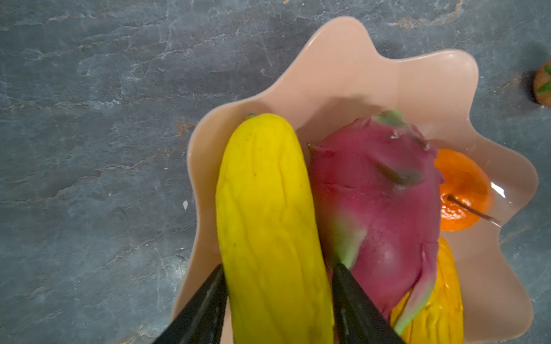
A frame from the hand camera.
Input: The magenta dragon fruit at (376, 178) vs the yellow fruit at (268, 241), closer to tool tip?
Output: yellow fruit
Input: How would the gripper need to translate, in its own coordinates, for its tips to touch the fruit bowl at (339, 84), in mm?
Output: right by 45, up by 75 and forward by 83
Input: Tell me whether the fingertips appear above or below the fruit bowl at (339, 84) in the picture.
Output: below
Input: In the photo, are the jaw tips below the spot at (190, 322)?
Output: no
